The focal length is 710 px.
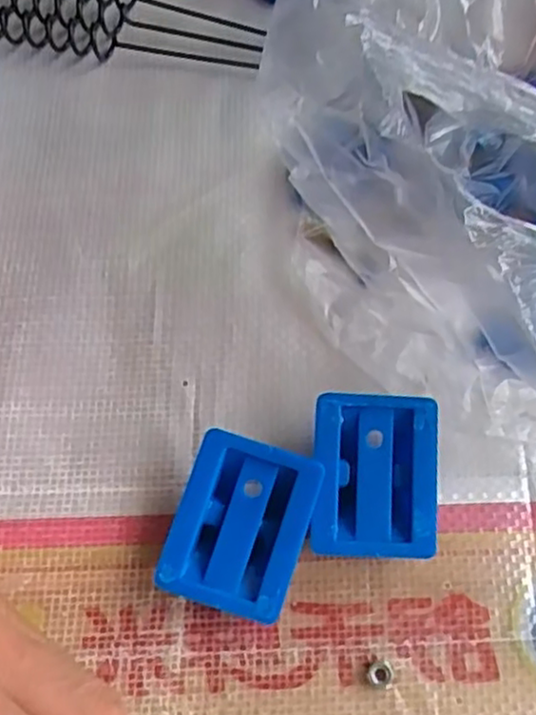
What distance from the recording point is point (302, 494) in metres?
0.193

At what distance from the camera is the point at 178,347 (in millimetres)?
225

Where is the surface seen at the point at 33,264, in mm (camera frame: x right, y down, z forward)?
(-76, -30, 236)

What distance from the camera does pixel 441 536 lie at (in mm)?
204

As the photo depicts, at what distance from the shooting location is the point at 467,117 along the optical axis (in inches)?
7.58

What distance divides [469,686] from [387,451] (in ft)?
0.220

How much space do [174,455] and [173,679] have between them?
0.061 meters

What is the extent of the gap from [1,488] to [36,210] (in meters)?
0.093

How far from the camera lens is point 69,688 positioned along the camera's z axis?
0.161m

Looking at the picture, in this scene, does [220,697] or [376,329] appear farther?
[376,329]

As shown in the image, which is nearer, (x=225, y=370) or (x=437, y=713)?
(x=437, y=713)

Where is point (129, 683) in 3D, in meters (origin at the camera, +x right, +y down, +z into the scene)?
(-0.037, 0.087, 0.191)

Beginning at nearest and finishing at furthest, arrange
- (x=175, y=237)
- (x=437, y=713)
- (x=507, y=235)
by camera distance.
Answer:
(x=507, y=235) < (x=437, y=713) < (x=175, y=237)

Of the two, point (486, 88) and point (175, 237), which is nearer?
point (486, 88)

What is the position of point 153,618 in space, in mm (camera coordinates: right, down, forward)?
(-31, 72, 197)

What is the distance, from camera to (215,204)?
0.246 metres

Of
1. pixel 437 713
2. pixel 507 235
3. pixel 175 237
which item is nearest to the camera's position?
pixel 507 235

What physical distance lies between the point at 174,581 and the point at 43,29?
0.205m

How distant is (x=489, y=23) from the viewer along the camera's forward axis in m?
0.221

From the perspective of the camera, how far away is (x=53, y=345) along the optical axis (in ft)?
0.739

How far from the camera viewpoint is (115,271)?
0.234 meters

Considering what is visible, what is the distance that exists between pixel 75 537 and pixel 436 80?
0.160 meters

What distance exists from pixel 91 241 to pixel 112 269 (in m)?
0.012
